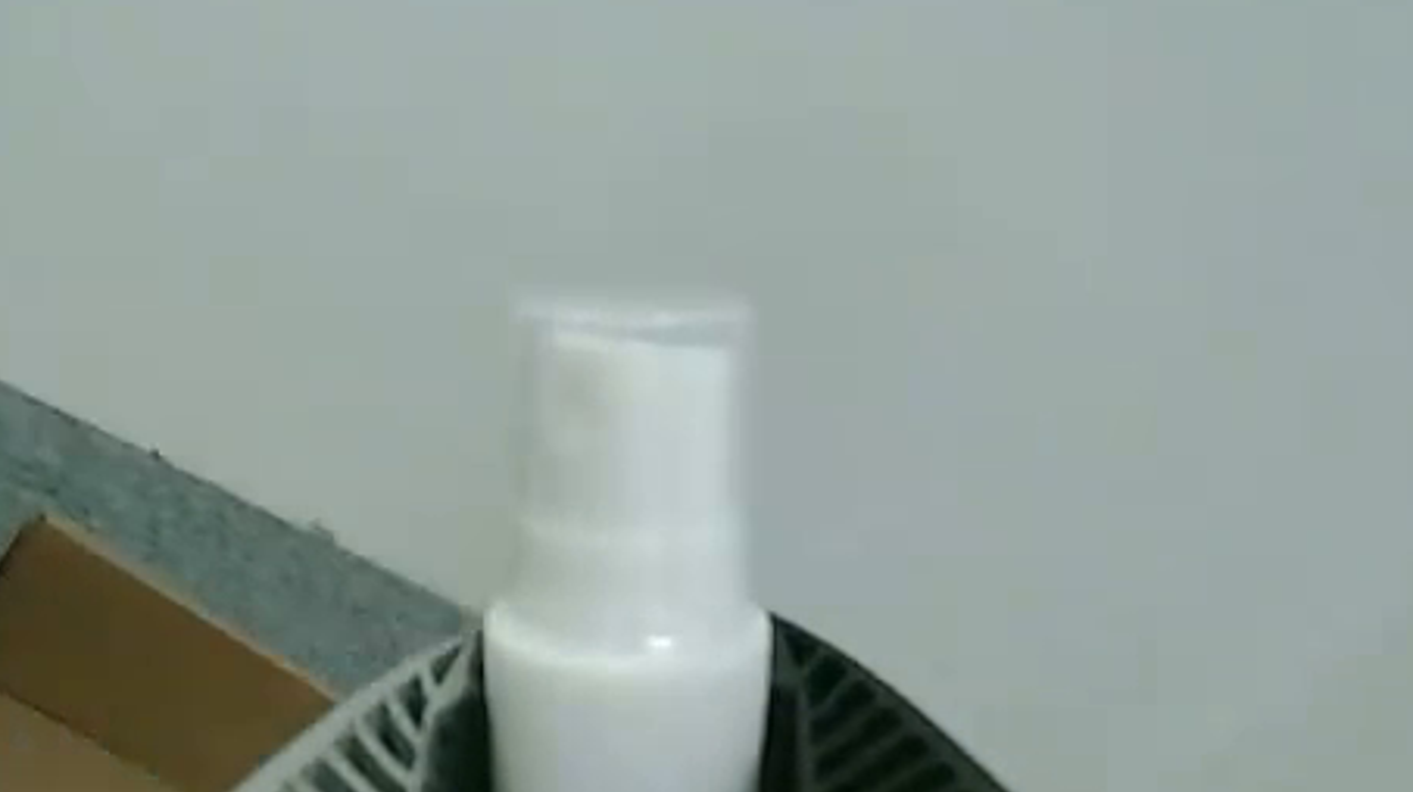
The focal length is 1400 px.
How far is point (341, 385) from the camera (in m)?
0.576
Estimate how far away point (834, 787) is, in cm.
10.4
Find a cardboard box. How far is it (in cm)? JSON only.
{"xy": [79, 712], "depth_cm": 42.1}
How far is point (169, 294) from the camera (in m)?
0.542
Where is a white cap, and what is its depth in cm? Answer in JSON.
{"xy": [628, 634], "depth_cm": 11.5}
